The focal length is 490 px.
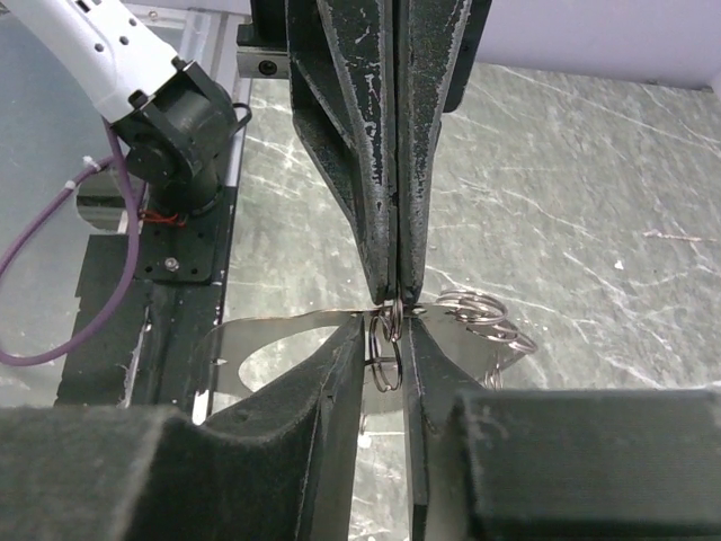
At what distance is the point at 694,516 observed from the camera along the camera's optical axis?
2.7 cm

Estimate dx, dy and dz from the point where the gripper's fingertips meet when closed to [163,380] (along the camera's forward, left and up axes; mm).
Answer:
(284, 174, -76)

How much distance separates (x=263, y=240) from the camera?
1.673ft

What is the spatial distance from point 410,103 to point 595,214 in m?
0.535

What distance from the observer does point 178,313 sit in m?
0.462

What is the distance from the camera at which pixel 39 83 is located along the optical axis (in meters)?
0.566

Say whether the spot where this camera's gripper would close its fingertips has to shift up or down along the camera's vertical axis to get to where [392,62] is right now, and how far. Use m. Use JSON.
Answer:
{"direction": "up", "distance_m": 0.069}

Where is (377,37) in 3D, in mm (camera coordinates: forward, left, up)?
(116, -4, 56)

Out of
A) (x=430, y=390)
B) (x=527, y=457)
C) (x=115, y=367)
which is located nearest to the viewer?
(x=527, y=457)

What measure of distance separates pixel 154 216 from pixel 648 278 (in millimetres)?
540

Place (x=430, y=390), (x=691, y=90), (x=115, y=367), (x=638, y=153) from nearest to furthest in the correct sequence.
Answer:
(x=430, y=390) → (x=115, y=367) → (x=638, y=153) → (x=691, y=90)

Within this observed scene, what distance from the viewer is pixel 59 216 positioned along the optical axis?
1.616 ft

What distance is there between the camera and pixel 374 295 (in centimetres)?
13.1

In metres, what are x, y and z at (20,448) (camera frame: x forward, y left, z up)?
(0.034, 0.022, -0.012)

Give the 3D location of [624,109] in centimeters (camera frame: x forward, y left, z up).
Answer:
(67.5, -38.4, 23.3)

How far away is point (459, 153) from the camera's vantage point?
0.597m

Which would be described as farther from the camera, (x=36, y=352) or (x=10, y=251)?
(x=10, y=251)

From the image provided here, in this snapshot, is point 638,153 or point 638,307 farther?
point 638,153

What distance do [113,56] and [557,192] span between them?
0.479m

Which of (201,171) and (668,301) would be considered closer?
(201,171)

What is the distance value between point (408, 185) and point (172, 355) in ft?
1.241

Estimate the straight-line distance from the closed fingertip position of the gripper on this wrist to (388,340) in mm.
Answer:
13

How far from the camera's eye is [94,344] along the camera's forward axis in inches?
17.31

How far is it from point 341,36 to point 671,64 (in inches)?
32.52

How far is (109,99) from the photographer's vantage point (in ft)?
1.227

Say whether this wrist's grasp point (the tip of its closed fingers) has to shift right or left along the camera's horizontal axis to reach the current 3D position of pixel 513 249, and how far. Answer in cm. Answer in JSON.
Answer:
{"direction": "right", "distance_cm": 16.5}
